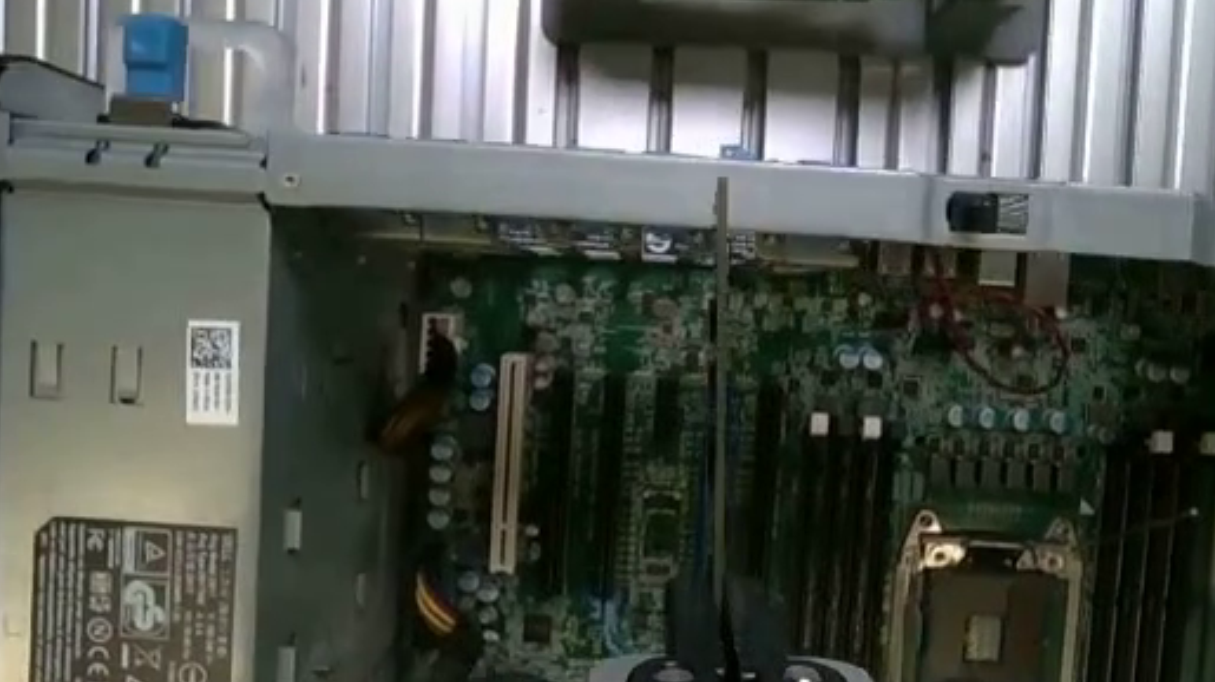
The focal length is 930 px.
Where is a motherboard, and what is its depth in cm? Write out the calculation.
Pixel: (928, 421)
Endpoints: (422, 460), (1101, 477)
Apparent span = sqrt((1101 - 422)**2 + (477 - 460)**2) = 679 px
True span ~ 27.6 cm
Distance = focal length * true span / apparent span = 930 * 27.6 / 679 = 37.8 cm
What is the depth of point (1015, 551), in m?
0.378
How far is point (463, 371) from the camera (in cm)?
37.4
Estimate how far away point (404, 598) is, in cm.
38.2
